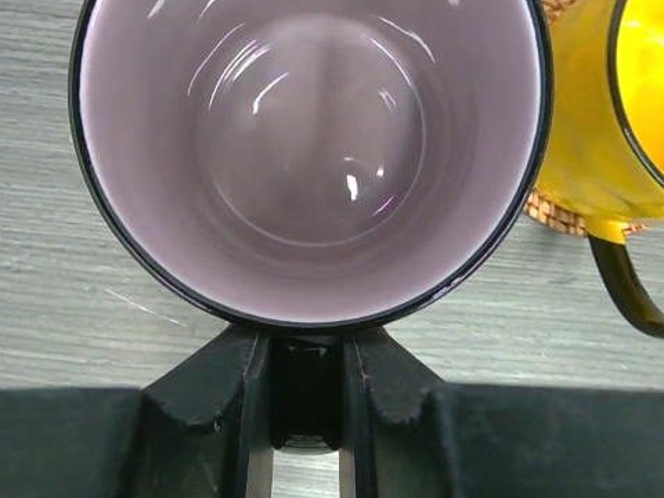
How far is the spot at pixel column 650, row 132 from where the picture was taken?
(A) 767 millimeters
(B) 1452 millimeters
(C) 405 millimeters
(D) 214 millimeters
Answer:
D
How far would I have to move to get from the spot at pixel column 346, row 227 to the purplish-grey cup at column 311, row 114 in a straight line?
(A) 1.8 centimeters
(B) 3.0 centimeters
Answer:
B
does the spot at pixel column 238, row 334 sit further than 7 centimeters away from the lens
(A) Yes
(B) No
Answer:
A
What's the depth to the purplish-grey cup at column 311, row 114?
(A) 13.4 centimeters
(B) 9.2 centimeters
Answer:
A
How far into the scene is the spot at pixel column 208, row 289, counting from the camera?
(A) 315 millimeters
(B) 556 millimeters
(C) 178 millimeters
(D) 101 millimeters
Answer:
D
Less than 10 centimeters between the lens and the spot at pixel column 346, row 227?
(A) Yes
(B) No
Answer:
B
